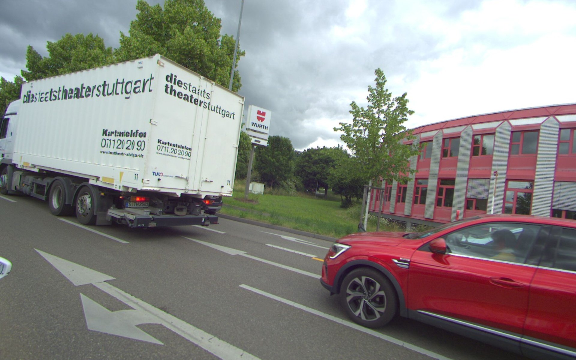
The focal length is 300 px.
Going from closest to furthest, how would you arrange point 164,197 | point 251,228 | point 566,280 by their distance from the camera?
point 566,280, point 164,197, point 251,228

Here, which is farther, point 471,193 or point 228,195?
point 471,193

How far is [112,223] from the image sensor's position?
24.0ft

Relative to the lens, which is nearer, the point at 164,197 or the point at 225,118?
the point at 164,197

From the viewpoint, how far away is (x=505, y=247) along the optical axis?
10.8 feet

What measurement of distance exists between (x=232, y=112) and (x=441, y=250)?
6.02 m

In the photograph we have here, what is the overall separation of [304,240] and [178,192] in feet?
14.5

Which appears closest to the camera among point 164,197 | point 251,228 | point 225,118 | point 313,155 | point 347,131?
point 164,197

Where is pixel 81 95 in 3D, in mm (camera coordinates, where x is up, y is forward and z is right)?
(2185, 7281, -5123)

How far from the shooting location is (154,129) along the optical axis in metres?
5.89

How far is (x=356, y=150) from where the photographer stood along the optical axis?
12.0 m

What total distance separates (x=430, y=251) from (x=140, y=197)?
5660 mm

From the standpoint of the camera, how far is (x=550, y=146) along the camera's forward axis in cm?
1616

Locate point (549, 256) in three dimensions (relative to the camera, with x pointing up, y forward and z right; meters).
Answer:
(-0.62, 2.79, 2.46)

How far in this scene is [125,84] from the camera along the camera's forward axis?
6333 mm

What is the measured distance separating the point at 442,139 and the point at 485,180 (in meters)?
4.26

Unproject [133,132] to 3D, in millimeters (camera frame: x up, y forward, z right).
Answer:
(1103, 6062, -3180)

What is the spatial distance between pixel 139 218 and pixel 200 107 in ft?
8.77

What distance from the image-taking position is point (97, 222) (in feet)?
22.2

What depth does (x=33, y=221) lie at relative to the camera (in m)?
6.87

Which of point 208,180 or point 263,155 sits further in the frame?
point 263,155

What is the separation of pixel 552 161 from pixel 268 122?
20462mm

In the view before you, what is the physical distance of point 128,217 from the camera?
6.07m
